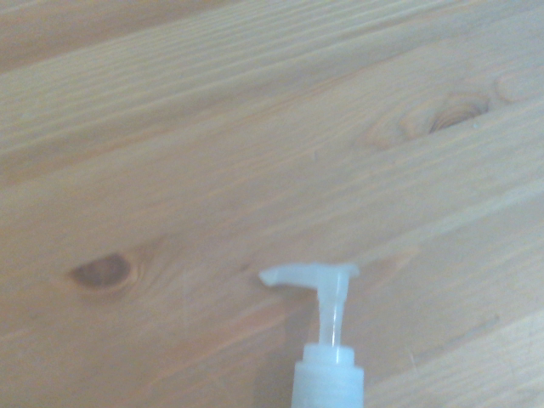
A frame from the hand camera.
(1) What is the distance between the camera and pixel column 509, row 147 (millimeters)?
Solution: 265
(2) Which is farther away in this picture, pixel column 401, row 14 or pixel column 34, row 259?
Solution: pixel column 401, row 14
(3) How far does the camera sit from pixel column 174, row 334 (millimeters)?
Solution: 228
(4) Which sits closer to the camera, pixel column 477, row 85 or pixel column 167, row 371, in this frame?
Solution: pixel column 167, row 371
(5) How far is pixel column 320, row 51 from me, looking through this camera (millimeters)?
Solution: 281
